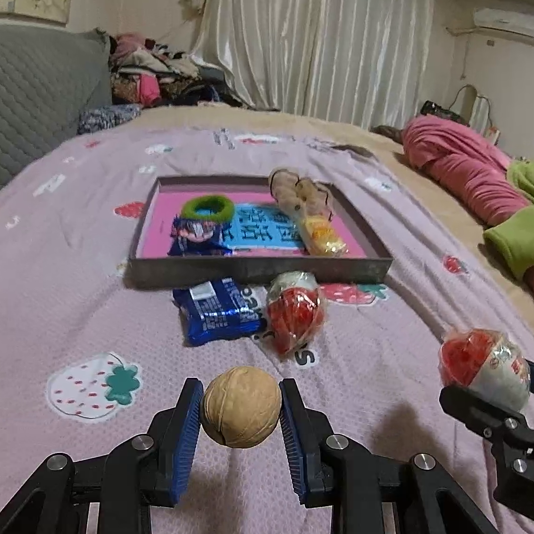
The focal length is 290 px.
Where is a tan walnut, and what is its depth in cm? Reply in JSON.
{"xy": [242, 406], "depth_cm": 10.0}
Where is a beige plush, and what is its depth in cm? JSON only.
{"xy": [297, 191], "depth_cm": 40.9}
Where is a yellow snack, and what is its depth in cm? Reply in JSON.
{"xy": [323, 236], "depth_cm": 33.4}
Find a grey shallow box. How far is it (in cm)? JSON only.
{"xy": [262, 271], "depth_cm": 30.7}
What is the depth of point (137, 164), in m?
0.520
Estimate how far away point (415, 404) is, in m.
0.204
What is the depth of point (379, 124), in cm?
230.6
